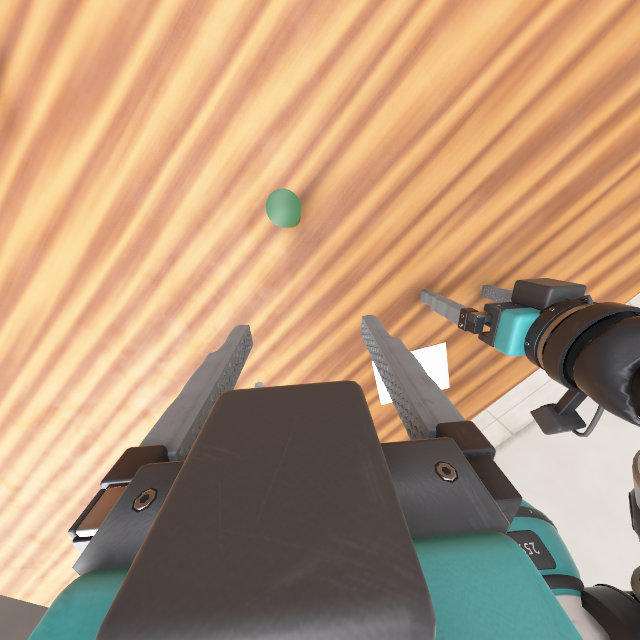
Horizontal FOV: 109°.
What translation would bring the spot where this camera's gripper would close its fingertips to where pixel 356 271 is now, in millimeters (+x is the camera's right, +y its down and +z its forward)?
(61, -75, 149)

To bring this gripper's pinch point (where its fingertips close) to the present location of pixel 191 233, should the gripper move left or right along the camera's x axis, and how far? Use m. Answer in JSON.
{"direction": "left", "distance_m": 0.154}

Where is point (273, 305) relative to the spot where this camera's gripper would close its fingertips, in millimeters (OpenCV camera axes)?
(-57, -28, 159)

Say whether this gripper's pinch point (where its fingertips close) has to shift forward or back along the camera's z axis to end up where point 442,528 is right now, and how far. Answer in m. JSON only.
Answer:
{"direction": "back", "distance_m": 0.126}

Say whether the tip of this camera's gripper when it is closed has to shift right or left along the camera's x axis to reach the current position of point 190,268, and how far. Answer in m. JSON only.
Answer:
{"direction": "left", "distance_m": 0.163}

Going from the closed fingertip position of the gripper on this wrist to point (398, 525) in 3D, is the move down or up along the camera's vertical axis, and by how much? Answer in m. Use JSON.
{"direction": "down", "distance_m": 0.016}

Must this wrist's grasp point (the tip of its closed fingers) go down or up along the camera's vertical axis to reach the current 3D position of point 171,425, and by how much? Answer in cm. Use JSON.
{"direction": "down", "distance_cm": 3.0}

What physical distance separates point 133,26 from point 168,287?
0.853 ft

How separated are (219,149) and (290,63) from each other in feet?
0.374

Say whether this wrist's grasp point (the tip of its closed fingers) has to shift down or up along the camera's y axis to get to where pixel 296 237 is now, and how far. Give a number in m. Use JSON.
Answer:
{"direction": "up", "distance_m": 0.115}

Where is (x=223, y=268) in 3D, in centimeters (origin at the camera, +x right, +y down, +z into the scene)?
(-13.0, -6.9, 30.6)

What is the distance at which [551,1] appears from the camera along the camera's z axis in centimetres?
23.3

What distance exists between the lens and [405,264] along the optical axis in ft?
1.040

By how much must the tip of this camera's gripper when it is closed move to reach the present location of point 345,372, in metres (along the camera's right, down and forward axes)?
(0.051, 0.078, 0.204)

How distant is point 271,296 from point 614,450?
80.78 inches

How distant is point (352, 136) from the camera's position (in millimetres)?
263

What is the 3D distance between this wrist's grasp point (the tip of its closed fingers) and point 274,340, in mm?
189

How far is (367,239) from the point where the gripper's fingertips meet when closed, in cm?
19.1

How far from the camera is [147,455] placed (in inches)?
2.69

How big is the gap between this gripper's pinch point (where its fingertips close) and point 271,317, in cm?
17.7
